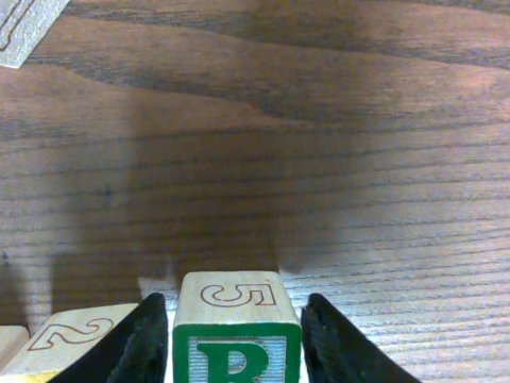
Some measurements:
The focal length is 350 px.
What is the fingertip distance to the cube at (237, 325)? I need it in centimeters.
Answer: 1.7
